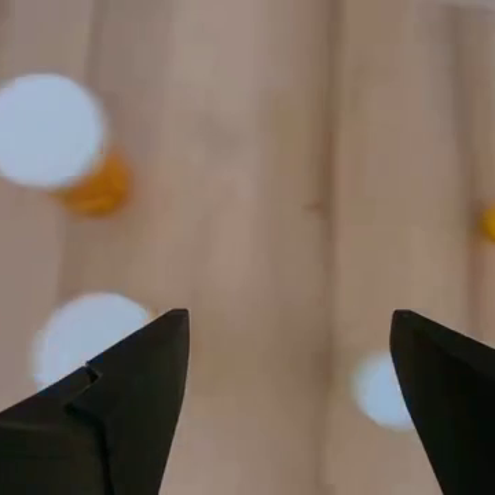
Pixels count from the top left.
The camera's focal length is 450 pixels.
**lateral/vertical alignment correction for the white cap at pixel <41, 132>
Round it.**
9 cm to the left, 4 cm up

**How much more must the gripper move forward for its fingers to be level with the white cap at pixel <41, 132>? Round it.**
7 cm

